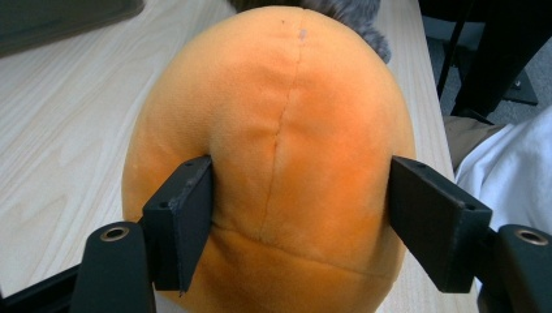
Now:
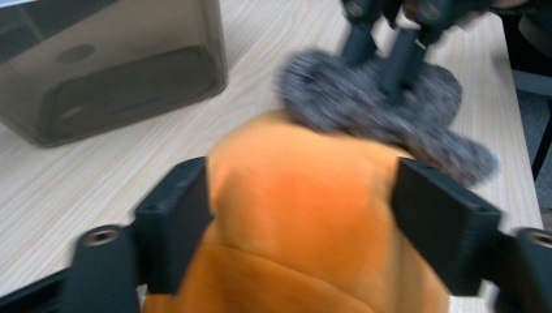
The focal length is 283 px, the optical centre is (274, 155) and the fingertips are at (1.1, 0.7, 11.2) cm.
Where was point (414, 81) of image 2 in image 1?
out of view
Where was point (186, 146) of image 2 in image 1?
[108, 68]
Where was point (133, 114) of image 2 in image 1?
[32, 35]
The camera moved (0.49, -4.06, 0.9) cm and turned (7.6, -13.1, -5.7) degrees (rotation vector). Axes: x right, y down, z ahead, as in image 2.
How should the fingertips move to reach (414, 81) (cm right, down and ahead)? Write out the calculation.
In image 1: out of view, so can't triangulate
Depth: about 12.0 cm
Right of the camera = (x - centre x) * depth / focal length = (414 - 274) * 12.0 / 283 = 5.9 cm
Down from the camera = (y - centre y) * depth / focal length = (81 - 155) * 12.0 / 283 = -3.1 cm
From the fingertips = (right, down, depth) - fingertips = (5.9, -3.1, 12.0) - (1.1, 0.7, 11.2) = (4.8, -3.8, 0.8) cm
Would the fingertips close on that exact spot? no
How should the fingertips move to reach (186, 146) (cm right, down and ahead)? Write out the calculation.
In image 1: (108, 68)
Lens distortion: small
Without the rotation = (108, 68) rotated by (-7.6, 13.1, 5.7) degrees = (196, 103)
Shift in y = 103 - 146 = -43 px
Pixels from centre = 103 - 155 = -52 px
Depth = (focal length * move down - pixels from centre * move ahead) / shift = (283 * (-4.06) - (-52) * 0.9) / (-43) = (-1148.98 - (-46.8)) / (-43) = -1102.18 / (-43) = 25.6 cm
Right of the camera = (x - centre x) * depth / focal length = (186 - 274) * 25.6 / 283 = -8.0 cm
Down from the camera = (y - centre y) * depth / focal length = (146 - 155) * 25.6 / 283 = -0.8 cm
From the fingertips = (right, down, depth) - fingertips = (-8.0, -0.8, 25.6) - (1.1, 0.7, 11.2) = (-9.1, -1.5, 14.4) cm
Would the fingertips close on that exact spot? no
